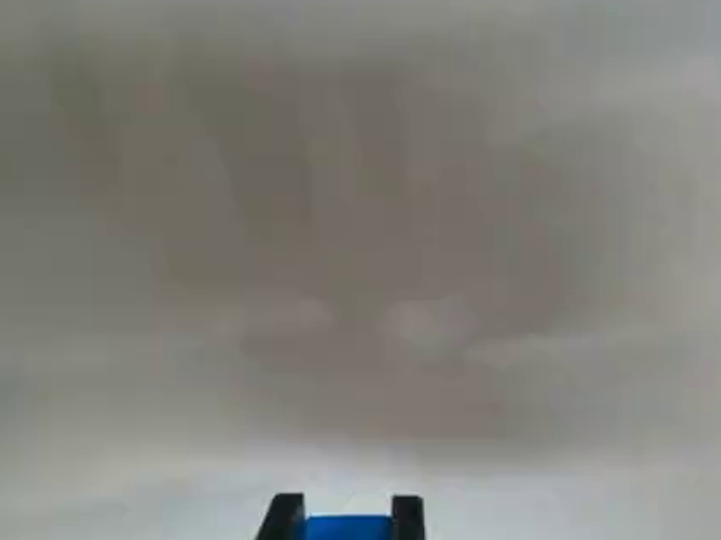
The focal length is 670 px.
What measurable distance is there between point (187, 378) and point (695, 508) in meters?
0.166

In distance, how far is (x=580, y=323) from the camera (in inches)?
7.41

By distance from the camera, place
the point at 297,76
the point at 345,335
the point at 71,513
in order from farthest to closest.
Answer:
the point at 71,513
the point at 345,335
the point at 297,76

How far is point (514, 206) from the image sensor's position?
0.178 metres

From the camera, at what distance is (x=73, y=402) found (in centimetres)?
20.4

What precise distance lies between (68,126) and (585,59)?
0.132m

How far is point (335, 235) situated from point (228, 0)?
2.48 inches

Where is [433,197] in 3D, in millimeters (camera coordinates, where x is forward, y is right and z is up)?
(179, 19, 19)

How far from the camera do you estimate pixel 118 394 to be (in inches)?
7.95

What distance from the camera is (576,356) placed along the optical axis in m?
0.191

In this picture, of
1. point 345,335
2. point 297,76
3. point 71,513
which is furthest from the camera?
point 71,513

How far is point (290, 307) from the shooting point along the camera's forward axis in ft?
0.625

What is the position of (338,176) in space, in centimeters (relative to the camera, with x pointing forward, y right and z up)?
(17.8, -0.6, 2.4)

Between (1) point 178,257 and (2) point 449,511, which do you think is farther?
(2) point 449,511

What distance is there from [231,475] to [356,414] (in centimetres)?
4.6

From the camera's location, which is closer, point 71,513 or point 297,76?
point 297,76

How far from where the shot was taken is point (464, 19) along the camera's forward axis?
0.541 feet

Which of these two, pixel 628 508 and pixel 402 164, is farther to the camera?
pixel 628 508

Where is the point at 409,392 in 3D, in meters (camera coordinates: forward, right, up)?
(0.197, 0.015, -0.037)

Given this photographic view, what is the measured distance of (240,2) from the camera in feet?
0.545

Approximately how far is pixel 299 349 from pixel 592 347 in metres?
0.085

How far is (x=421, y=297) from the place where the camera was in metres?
0.188

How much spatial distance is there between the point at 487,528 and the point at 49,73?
0.183 meters
